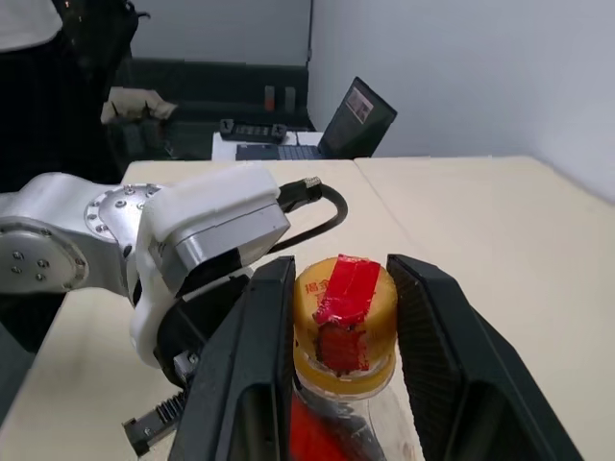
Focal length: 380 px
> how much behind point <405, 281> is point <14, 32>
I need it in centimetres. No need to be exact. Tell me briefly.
Relative to point <405, 281>, point <14, 32> is further back by 49 cm.
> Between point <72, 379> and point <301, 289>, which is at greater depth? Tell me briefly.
Of the two, point <72, 379> and point <301, 289>, the farther is point <72, 379>.
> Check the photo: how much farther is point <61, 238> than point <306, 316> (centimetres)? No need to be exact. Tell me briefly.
Subtracting the depth of point <306, 316> from that of point <61, 238> gives 11 cm.
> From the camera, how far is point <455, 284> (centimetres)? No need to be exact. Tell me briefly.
From the lens, point <455, 284> is about 8 cm away.
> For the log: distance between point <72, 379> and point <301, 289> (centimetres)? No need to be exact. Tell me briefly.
Measured in 3D, the distance from point <72, 379> to point <301, 289> is 31 cm.
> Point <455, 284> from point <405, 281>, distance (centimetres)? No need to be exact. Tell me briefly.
distance from point <455, 284> to point <405, 281> is roughly 1 cm
